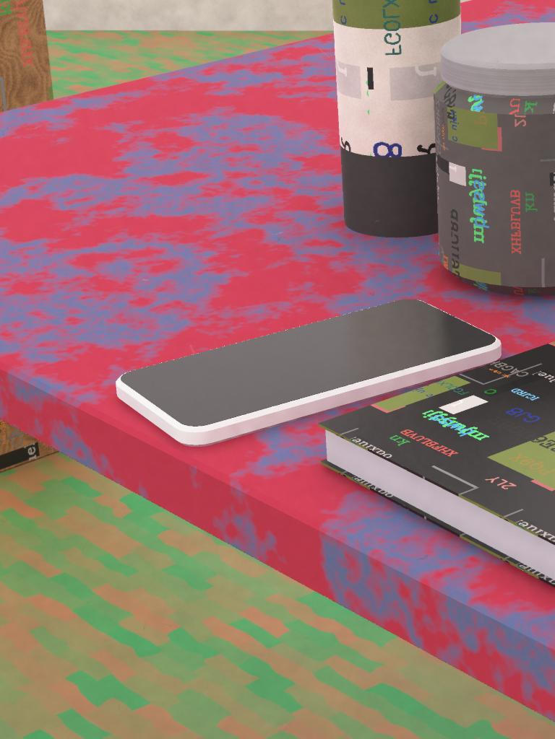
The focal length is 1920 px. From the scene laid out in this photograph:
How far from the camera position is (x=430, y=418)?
2.211 feet

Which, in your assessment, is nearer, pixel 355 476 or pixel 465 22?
pixel 355 476

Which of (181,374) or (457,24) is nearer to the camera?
(181,374)

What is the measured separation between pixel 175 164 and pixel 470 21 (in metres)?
0.374

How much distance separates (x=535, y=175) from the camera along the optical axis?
801mm

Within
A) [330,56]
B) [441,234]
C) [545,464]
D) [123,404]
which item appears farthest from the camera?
[330,56]

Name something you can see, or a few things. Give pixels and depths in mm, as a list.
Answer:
- phone (304, 371): 746 mm

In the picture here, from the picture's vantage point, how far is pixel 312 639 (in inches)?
75.69

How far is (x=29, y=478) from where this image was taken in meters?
2.320

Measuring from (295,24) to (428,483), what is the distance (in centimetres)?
403.0

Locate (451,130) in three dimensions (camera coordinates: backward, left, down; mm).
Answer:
(-817, -74, -102)

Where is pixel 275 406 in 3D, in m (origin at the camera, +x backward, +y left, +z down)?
(-0.716, 0.001, 0.014)

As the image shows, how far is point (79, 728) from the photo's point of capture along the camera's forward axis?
1.797 m

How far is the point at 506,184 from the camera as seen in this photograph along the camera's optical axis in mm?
805

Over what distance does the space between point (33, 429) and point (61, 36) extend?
401.1 centimetres

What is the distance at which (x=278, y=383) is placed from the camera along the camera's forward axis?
736mm

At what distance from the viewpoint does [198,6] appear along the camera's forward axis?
15.172 feet

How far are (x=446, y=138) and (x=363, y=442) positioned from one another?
20.9 cm
